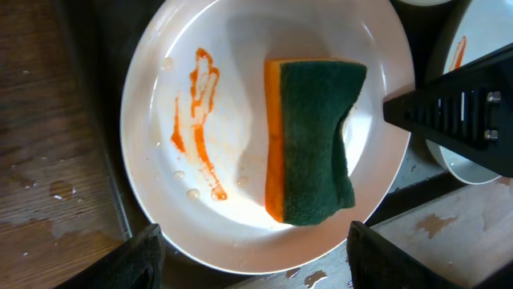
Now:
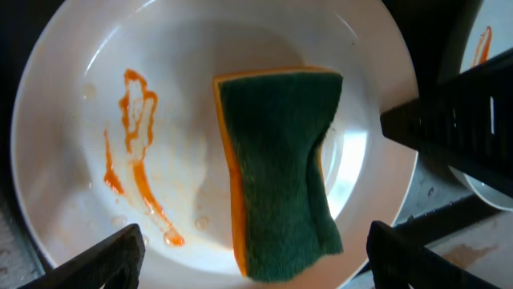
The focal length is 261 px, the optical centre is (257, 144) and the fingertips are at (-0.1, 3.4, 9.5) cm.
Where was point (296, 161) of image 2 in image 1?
[331, 130]
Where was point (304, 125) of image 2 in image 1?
[339, 102]
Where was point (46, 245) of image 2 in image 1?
[133, 186]
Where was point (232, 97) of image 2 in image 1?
[292, 75]
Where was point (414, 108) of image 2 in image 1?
[410, 98]
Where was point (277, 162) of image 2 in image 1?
[318, 130]
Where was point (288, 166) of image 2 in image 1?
[325, 133]
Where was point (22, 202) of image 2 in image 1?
[122, 149]
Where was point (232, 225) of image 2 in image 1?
[266, 184]
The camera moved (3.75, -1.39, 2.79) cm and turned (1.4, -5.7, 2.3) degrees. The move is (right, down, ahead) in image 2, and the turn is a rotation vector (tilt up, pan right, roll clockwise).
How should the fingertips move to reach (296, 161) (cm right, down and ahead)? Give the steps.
Same point in image 1: (331, 130)
Lens distortion: small
With the camera's turn undone = (331, 130) rotated by (-1.4, 5.7, -2.3) degrees = (359, 132)
Parallax in x = 359 − 296 = 63 px
Pixels from centre = 359 − 257 = 102 px
Depth = (focal length × move right − pixels from centre × move ahead) ÷ parallax = (261 × 3.75 − 102 × 2.79) ÷ 63 = (978.75 − 284.58) ÷ 63 = 694.17 ÷ 63 = 11.0 cm
Right of the camera = (x − centre x) × depth ÷ focal length = (296 − 257) × 11.0 ÷ 261 = 1.6 cm
Down from the camera = (y − centre y) × depth ÷ focal length = (161 − 144) × 11.0 ÷ 261 = 0.7 cm
Offset = (right, down, depth) − fingertips = (1.6, 0.7, 11.0) − (-0.1, 3.4, 9.5) = (1.7, -2.7, 1.5) cm
Between the fingers? no
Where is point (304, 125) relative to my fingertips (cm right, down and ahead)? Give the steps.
Same point in image 1: (339, 102)
Lens distortion: small
With the camera's turn undone = (339, 102) rotated by (-1.4, 5.7, -2.3) degrees = (366, 103)
Parallax in x = 366 − 304 = 62 px
Pixels from centre = 366 − 257 = 109 px
Depth = (focal length × move right − pixels from centre × move ahead) ÷ parallax = (261 × 3.75 − 109 × 2.79) ÷ 62 = (978.75 − 304.11) ÷ 62 = 674.64 ÷ 62 = 10.9 cm
Right of the camera = (x − centre x) × depth ÷ focal length = (304 − 257) × 10.9 ÷ 261 = 2.0 cm
Down from the camera = (y − centre y) × depth ÷ focal length = (125 − 144) × 10.9 ÷ 261 = -0.8 cm
Offset = (right, down, depth) − fingertips = (2.0, -0.8, 10.9) − (-0.1, 3.4, 9.5) = (2.1, -4.2, 1.4) cm
Between the fingers? no
